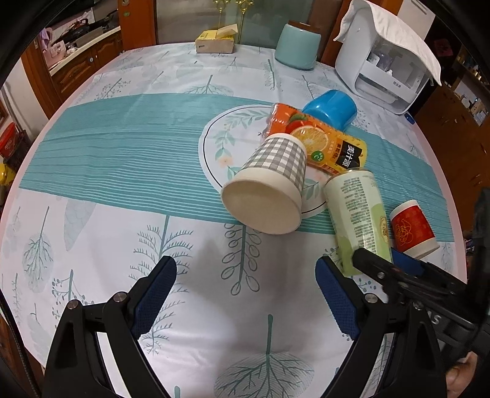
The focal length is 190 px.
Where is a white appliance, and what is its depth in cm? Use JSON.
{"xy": [368, 76], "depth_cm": 31.1}
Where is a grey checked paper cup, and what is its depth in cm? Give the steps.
Location: (262, 197)
Endpoints: (247, 161), (300, 209)
Size in the image = sqrt((300 - 247)**2 + (209 - 161)**2) = 72 px
Physical size ~ 5.9 cm
Distance = focal length * physical size / size in the image = 190 * 5.9 / 72 = 15.6 cm
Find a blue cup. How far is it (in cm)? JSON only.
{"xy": [334, 107], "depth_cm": 22.6}
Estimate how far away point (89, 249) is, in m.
0.154
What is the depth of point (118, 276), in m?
0.151
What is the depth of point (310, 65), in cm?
38.0
